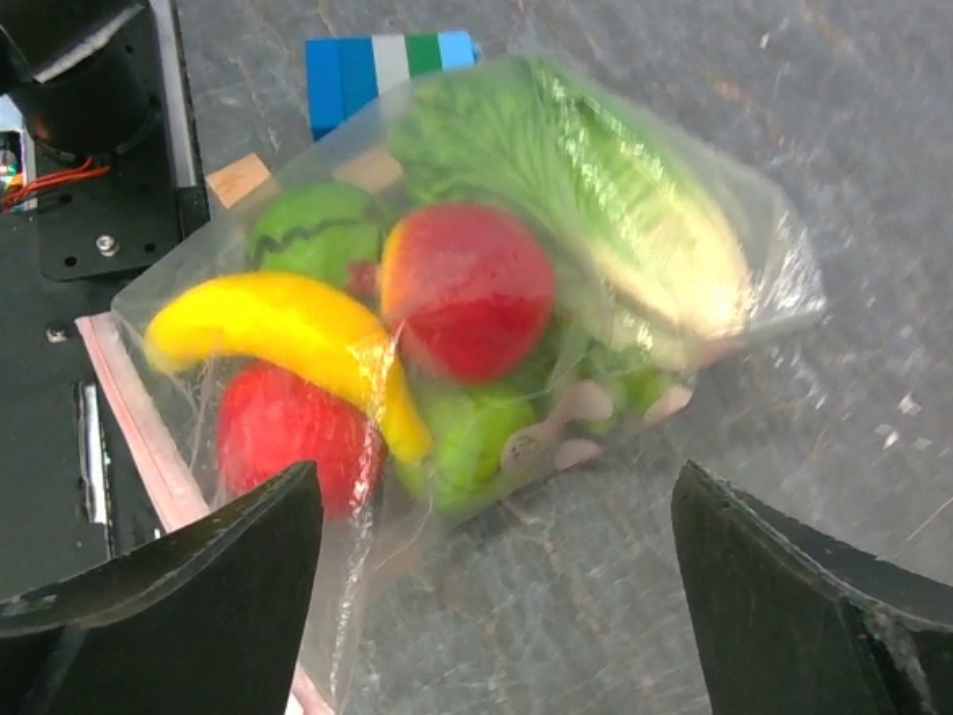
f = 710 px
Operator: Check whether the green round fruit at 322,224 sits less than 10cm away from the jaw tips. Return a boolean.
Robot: False
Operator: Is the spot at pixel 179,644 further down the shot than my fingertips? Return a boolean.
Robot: True
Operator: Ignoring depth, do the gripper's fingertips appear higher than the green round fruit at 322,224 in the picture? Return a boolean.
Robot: False
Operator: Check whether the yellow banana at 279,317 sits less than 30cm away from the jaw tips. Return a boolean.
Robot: True
